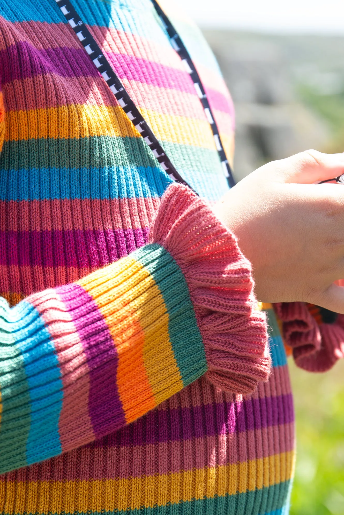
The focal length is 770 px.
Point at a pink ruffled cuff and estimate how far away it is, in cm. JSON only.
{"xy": [216, 290], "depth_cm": 47.0}
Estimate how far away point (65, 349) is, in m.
0.45
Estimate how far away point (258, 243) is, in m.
0.49
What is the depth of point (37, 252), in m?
0.51
